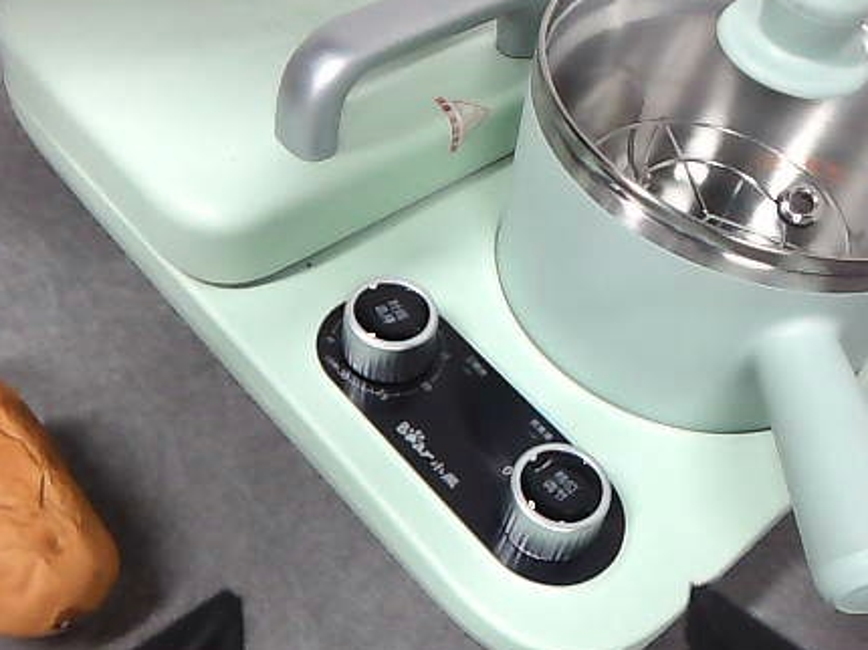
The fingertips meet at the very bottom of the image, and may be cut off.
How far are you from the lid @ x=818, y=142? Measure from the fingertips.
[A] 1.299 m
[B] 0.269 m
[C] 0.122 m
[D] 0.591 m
B
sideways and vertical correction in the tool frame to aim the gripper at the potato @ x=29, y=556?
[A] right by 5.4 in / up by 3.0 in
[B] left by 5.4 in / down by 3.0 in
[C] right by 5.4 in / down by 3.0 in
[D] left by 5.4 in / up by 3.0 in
B
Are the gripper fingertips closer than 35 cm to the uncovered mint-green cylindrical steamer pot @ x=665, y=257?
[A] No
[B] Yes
B
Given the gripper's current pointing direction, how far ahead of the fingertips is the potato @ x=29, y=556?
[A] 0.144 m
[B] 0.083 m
A
